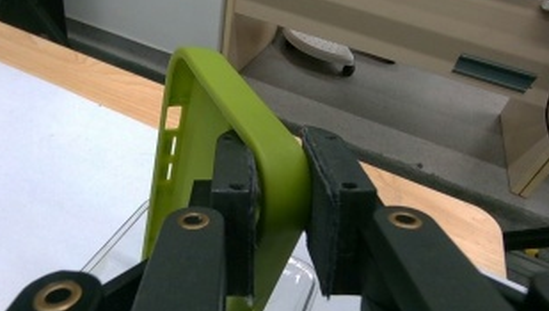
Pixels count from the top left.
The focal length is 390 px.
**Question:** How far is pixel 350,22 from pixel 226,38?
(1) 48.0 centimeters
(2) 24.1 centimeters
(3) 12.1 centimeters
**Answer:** (1)

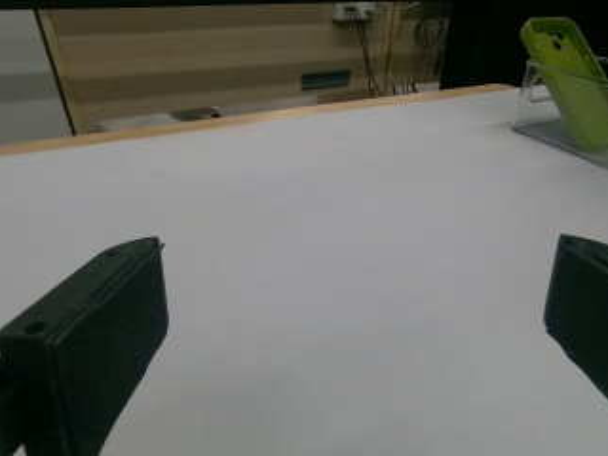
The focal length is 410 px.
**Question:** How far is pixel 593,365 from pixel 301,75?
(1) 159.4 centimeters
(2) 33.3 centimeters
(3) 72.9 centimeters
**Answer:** (1)

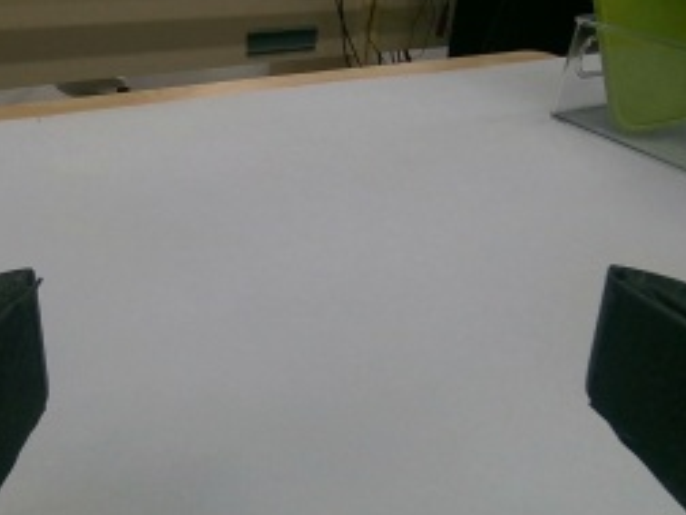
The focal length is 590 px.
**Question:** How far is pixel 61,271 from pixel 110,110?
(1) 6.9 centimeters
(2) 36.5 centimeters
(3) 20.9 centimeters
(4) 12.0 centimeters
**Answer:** (3)

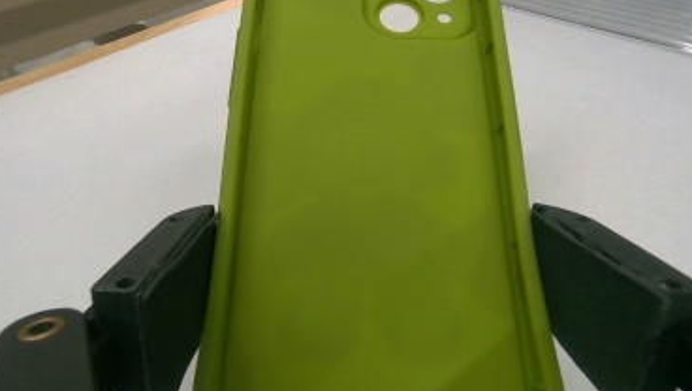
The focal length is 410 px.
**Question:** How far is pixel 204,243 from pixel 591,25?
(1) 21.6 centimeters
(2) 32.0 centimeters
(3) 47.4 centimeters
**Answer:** (2)

